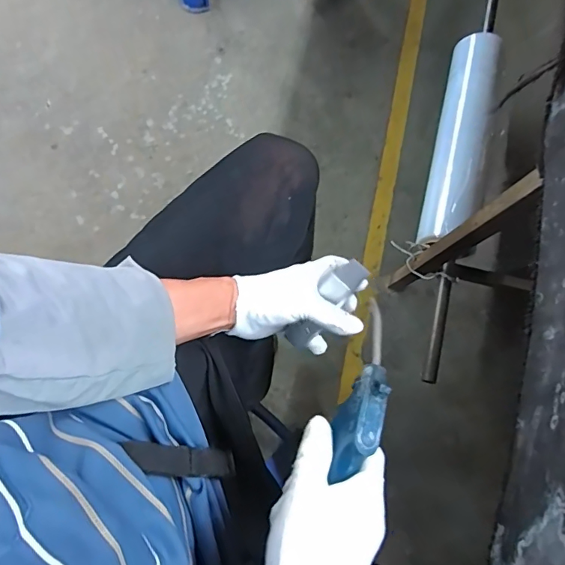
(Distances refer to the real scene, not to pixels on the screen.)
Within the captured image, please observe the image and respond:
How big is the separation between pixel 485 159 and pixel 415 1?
496 millimetres

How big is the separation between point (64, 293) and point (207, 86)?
2.947ft

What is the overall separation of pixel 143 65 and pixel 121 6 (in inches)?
6.58

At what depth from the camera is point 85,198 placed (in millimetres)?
1047

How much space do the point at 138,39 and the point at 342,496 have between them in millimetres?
1142

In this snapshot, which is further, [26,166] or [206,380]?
[26,166]

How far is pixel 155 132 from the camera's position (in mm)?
1071

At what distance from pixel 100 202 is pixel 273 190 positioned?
0.706 m

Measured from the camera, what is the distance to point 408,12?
1058 millimetres

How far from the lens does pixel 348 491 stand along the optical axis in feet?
1.047

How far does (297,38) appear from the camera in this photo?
1.080m

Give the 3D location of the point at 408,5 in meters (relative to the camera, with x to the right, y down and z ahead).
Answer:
(0.292, -0.644, 1.059)

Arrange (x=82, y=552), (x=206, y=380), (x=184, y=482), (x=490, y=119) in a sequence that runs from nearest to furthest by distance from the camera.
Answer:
1. (x=82, y=552)
2. (x=184, y=482)
3. (x=206, y=380)
4. (x=490, y=119)

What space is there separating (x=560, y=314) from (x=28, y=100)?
45.96 inches

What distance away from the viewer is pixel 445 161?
0.865 meters

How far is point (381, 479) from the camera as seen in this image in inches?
12.95

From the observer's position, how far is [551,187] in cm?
43.0

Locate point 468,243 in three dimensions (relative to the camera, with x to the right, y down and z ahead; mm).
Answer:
(268, -56, 656)

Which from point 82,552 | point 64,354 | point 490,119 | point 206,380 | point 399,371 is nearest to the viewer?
point 82,552

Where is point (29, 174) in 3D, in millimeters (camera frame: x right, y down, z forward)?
(-590, -253, 1061)

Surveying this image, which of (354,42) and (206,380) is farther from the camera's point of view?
(354,42)

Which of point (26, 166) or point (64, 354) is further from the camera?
point (26, 166)

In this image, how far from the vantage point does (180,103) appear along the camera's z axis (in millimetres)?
1085
